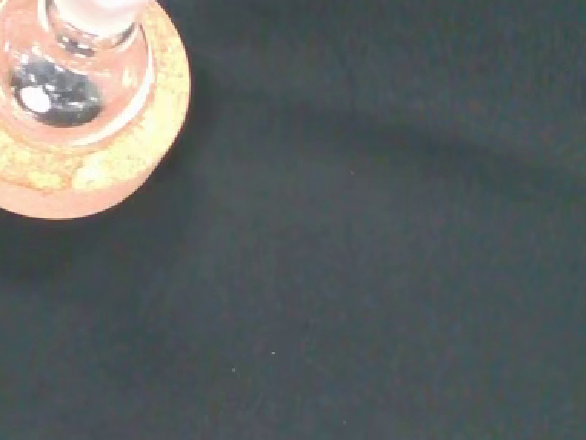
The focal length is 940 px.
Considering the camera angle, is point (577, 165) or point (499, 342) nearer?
point (499, 342)

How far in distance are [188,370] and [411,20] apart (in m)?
0.164

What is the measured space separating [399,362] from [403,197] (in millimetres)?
60

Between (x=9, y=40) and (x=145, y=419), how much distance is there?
4.76 inches

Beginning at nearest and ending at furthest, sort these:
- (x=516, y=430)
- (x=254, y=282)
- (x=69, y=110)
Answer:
(x=69, y=110) → (x=254, y=282) → (x=516, y=430)

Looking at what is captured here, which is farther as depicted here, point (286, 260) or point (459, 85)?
point (459, 85)

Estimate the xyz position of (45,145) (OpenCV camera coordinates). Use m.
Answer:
(-0.072, -0.022, 0.270)

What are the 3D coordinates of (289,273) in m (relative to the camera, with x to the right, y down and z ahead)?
(-0.001, 0.018, 0.320)

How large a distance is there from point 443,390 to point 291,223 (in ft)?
0.254

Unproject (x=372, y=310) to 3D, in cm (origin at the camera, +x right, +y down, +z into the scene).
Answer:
(2.7, 3.1, 32.8)

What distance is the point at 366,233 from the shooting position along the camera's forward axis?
0.335 metres

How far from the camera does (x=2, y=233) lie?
0.939 feet

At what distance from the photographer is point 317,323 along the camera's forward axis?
0.319 metres

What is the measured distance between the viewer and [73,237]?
0.294 m

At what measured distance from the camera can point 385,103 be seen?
353 mm

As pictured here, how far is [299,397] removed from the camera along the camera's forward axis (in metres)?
0.309

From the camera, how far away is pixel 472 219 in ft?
1.161

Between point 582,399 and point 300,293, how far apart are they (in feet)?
0.370

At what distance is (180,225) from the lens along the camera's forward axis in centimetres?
30.9

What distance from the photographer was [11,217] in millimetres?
288

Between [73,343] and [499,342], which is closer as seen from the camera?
[73,343]

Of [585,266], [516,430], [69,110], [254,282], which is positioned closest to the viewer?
[69,110]
